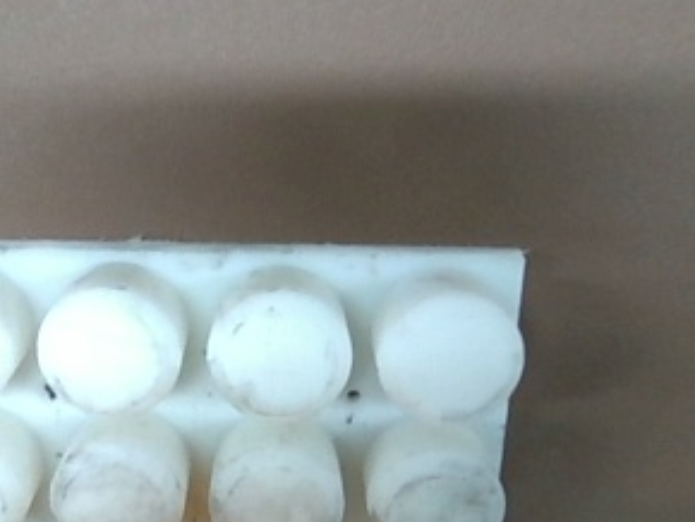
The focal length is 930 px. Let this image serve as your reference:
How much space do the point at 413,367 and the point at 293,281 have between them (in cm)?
2.7

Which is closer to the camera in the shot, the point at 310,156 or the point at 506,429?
the point at 310,156

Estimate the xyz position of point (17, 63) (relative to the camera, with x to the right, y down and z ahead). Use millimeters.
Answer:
(-63, -38, 175)

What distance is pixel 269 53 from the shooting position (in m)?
0.178

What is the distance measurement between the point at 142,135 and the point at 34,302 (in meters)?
0.039

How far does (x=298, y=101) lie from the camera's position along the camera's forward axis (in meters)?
0.182

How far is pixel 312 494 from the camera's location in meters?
0.177

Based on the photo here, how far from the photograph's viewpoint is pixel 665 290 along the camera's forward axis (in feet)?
0.655

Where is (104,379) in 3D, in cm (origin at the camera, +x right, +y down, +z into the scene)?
(-4.6, 2.3, 17.2)

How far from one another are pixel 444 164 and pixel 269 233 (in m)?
0.037

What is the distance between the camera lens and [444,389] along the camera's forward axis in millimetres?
174

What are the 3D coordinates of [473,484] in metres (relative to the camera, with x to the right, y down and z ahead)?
(0.024, 0.044, 0.181)

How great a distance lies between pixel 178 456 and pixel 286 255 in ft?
0.150

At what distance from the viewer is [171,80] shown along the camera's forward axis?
0.585 feet

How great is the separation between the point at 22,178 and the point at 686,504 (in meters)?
0.163

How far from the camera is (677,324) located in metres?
0.202

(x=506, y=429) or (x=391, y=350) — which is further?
(x=506, y=429)

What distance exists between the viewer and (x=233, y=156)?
184 mm

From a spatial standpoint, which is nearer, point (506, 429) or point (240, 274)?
point (240, 274)

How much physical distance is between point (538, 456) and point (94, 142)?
4.61 inches

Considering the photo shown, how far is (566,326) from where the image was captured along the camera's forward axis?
201 mm
